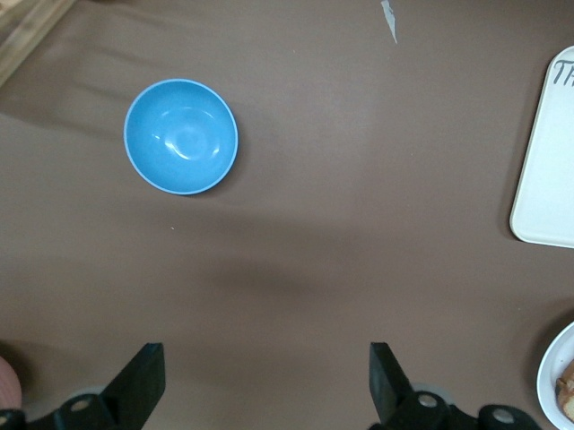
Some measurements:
In this photo, of the spot at (479, 364) and the spot at (81, 48), the more distant one is the spot at (479, 364).
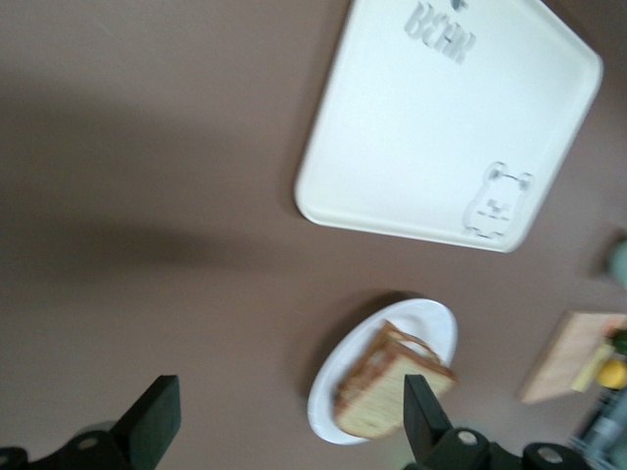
In this photo, of the spot at (465, 383) and the spot at (370, 203), the more distant one is the spot at (465, 383).
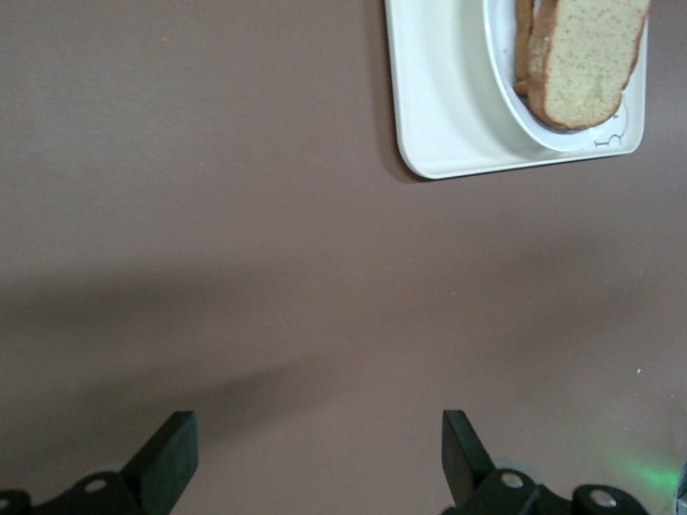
In this photo, of the spot at (201, 184) and the spot at (490, 279), the more distant one is the spot at (490, 279).
